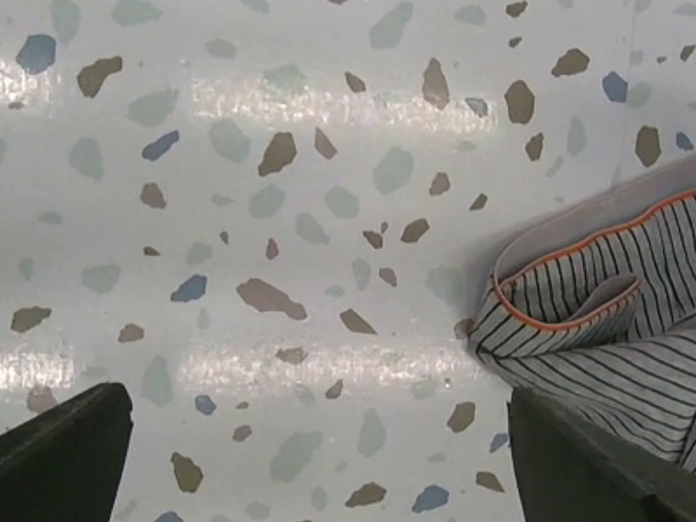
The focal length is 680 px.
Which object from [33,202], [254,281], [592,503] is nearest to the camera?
[592,503]

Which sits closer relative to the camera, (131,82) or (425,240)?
(131,82)

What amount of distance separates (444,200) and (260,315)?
0.094 meters

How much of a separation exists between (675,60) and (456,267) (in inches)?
5.72

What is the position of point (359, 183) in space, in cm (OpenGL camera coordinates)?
(0.5, 3.2, -28.8)

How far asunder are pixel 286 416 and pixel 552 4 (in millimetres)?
215

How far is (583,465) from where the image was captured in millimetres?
101

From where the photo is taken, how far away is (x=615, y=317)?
11.79 inches

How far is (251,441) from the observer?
0.290m

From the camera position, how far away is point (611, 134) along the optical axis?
1.039 ft

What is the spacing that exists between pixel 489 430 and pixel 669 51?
0.649 ft

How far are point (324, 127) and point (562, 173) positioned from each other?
0.114 metres

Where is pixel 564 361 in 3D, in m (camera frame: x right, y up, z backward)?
(0.095, -0.044, -0.294)

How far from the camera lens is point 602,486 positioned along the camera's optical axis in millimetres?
93

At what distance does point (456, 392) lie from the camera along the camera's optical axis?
0.312 m

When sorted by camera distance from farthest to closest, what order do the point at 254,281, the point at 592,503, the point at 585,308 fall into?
the point at 585,308, the point at 254,281, the point at 592,503

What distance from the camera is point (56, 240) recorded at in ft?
0.855

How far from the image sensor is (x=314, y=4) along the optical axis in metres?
0.275

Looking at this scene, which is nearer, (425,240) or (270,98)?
(270,98)

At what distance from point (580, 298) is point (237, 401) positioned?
6.52 inches

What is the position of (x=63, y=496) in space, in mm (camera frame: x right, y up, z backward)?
(-48, -39, -112)

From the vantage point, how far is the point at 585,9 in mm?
305

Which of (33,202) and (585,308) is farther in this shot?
(585,308)
